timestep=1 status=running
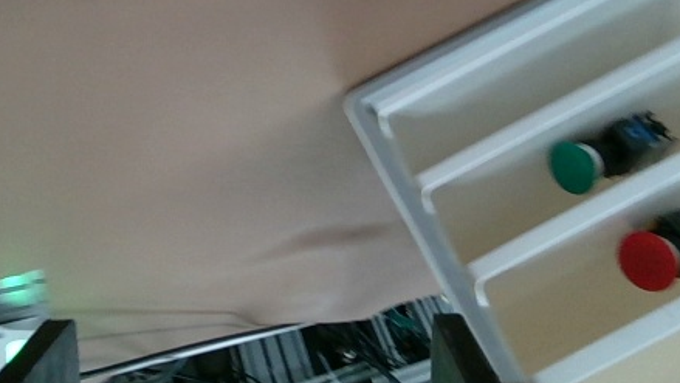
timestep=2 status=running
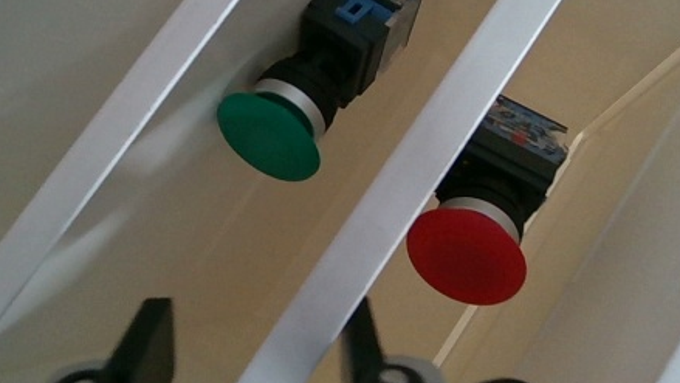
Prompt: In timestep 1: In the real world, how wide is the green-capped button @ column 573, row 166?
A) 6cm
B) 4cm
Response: B

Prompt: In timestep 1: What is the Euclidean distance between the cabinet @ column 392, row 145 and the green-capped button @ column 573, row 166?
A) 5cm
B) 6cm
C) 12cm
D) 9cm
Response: C

